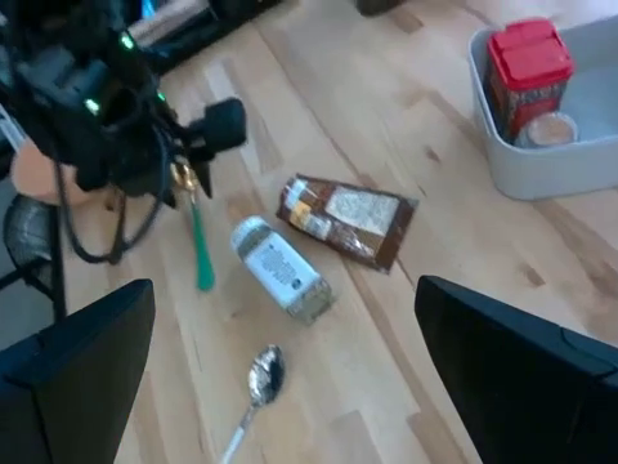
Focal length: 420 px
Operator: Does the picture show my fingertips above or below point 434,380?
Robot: Above.
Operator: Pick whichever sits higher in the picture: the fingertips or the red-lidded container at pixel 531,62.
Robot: The red-lidded container at pixel 531,62.
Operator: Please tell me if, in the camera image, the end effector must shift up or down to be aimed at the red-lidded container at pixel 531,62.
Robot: Up.
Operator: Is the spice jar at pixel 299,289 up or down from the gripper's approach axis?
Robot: Down.
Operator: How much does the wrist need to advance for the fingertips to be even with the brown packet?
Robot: 287 mm.
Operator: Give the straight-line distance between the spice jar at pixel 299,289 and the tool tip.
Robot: 250 mm.
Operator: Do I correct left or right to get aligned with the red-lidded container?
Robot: Right.
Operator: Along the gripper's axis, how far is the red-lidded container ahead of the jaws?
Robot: 247 mm.
